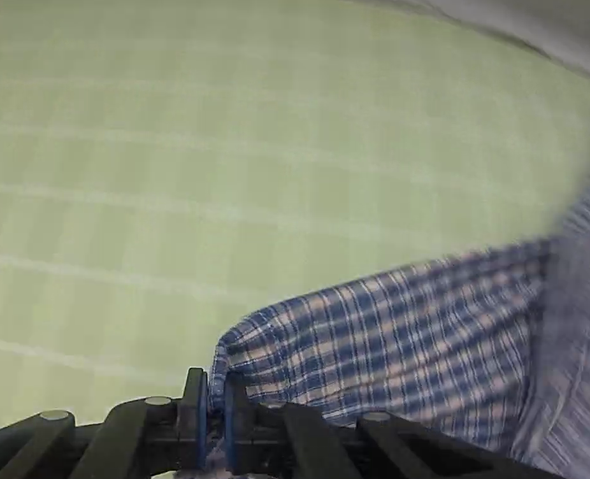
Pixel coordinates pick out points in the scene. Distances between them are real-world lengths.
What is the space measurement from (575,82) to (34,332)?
410 mm

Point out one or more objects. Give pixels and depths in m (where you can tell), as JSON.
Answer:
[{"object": "checked shirt", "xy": [395, 340]}, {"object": "mat", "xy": [152, 162], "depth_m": 0.247}]

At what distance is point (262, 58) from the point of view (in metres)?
0.295

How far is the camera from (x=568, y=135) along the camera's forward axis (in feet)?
0.951

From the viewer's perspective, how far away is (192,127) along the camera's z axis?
10.29 inches

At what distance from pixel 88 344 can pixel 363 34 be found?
27.0 cm

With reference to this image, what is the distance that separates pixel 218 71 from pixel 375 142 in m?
0.108

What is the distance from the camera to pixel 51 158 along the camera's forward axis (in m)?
0.246

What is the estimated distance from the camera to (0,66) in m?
0.285

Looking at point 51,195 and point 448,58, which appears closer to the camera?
point 51,195

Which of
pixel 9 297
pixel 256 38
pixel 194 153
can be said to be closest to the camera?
pixel 9 297

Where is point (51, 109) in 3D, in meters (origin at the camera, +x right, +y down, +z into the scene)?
(-0.150, -0.085, 0.264)

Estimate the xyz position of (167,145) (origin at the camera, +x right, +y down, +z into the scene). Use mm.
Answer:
(-69, -53, 254)

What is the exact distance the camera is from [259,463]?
0.090 metres

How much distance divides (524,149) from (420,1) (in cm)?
15.9

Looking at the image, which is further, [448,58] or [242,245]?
[448,58]

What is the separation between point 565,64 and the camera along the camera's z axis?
33.6 centimetres

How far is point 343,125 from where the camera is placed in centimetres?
27.1
